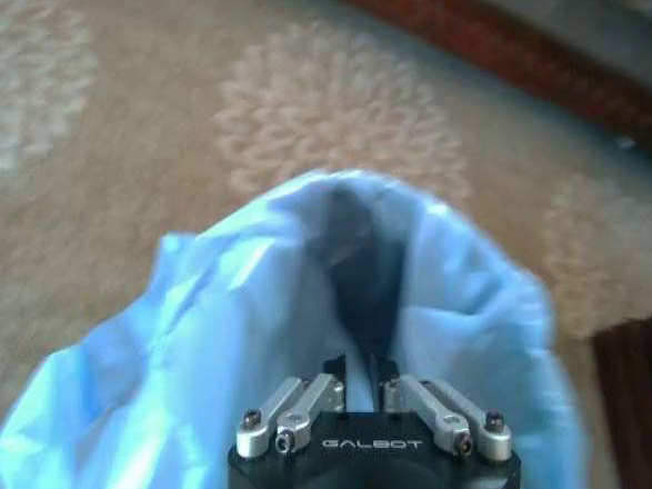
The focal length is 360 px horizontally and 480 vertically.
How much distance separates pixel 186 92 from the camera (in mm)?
560

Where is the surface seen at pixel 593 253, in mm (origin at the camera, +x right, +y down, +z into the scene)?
(518, 14, 671)

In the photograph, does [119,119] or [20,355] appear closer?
[20,355]

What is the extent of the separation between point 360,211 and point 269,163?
33.8 centimetres

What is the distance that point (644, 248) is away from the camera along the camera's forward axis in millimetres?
720

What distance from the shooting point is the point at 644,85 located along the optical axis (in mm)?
656

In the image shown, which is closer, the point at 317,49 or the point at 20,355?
the point at 20,355

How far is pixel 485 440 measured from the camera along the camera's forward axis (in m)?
0.113

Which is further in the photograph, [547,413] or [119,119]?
[119,119]

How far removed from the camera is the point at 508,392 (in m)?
0.222

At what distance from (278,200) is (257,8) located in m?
0.559

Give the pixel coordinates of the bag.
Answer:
(204, 359)

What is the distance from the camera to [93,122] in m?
0.500

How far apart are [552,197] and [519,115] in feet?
0.533

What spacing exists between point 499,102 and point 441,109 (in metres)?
0.160

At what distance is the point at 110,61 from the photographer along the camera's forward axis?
21.44 inches

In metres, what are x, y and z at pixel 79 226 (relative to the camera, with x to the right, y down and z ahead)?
(-0.294, -0.016, 0.445)

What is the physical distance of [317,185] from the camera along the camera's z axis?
230 millimetres
